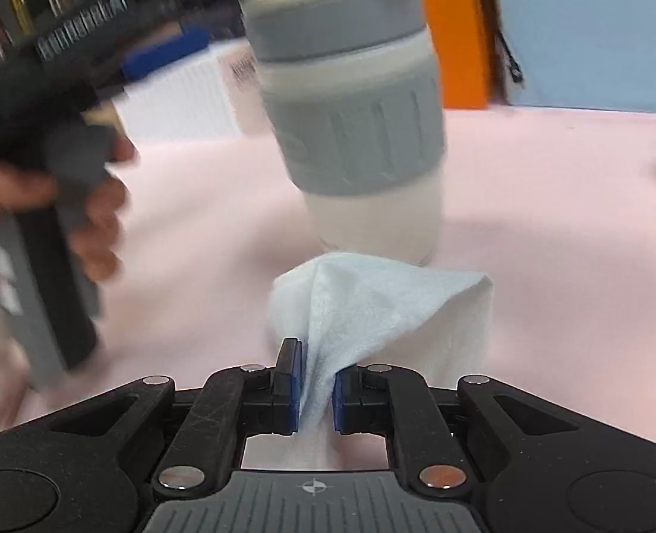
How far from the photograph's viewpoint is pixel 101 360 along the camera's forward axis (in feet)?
0.770

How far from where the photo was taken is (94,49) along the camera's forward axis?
0.117m

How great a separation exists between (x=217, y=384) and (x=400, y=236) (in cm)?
14.2

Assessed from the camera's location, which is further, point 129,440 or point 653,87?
point 653,87

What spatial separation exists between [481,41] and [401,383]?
36.5cm

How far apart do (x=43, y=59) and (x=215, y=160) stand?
12.72 inches

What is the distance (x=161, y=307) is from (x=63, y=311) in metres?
0.086

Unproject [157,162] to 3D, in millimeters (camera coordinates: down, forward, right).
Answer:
(-119, 479, -197)

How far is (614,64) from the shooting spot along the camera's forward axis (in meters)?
0.310

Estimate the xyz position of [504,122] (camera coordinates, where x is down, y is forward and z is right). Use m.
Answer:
(-0.126, 0.359, 0.158)

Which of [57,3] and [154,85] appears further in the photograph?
[57,3]

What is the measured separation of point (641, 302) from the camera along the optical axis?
177mm

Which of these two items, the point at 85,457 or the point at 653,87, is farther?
the point at 653,87

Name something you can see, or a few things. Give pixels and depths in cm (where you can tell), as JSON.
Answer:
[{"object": "container", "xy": [353, 113], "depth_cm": 17.0}, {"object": "pink table", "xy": [592, 290], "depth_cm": 19.3}, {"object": "white cloth", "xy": [371, 309]}]

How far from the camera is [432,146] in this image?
19.0 centimetres

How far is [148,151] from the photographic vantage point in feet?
1.730

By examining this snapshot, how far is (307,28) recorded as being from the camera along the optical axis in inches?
5.91

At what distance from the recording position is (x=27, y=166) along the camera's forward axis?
15.9cm
